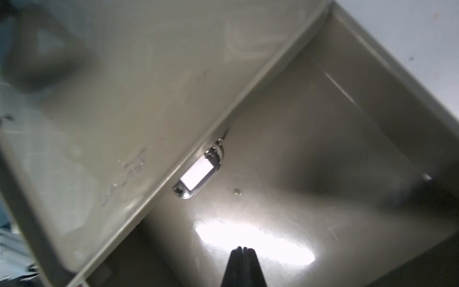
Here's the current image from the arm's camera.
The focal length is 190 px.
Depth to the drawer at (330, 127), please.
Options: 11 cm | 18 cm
11 cm
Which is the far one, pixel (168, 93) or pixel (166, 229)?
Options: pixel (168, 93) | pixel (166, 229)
pixel (166, 229)
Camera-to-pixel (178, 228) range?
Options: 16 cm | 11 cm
16 cm
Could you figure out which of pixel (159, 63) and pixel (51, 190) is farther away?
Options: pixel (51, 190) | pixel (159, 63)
pixel (51, 190)
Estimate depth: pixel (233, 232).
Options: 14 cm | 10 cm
14 cm
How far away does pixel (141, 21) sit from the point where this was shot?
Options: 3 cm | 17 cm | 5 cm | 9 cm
9 cm
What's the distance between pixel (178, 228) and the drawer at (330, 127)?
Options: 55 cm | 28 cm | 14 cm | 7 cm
14 cm
